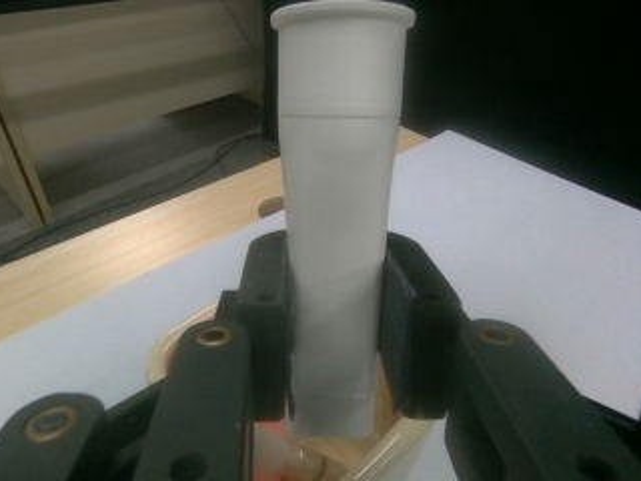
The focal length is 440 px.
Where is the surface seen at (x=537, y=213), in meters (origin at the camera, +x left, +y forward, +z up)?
(-0.200, 0.417, 0.025)

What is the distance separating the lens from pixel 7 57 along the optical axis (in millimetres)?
1080

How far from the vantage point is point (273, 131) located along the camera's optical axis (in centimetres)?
180.4

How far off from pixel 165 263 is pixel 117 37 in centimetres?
122.9

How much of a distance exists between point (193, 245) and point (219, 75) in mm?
1446

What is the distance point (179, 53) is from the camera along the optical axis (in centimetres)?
147.4

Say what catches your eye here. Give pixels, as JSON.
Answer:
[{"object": "plain white flanged tube", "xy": [341, 231]}]

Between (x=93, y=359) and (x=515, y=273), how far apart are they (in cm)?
31.0

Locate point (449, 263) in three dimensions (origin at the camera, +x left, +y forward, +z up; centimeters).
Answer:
(-10.2, 35.4, -1.8)

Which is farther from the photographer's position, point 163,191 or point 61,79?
point 163,191

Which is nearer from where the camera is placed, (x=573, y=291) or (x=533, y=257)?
(x=573, y=291)

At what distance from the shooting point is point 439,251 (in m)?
0.364

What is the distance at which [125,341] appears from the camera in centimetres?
27.0

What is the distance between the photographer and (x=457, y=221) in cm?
39.8

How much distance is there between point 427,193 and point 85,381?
33.1 centimetres

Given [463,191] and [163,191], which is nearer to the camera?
[463,191]

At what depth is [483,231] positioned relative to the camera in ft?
1.280

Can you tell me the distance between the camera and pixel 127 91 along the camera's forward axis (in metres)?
1.384
